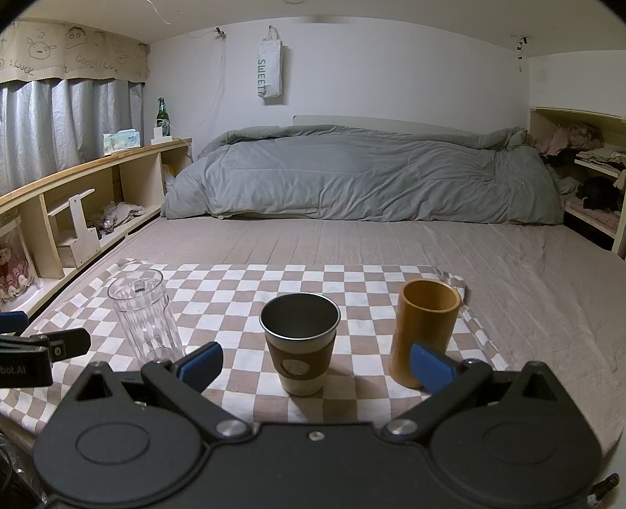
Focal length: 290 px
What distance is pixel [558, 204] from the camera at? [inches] 42.5 in
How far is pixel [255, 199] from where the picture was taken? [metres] 1.098 m
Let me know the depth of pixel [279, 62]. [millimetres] 1114 mm
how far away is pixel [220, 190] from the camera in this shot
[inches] 43.1 in
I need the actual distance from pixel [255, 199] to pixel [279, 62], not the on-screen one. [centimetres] 71.5 cm
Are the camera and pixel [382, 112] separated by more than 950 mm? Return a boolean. true
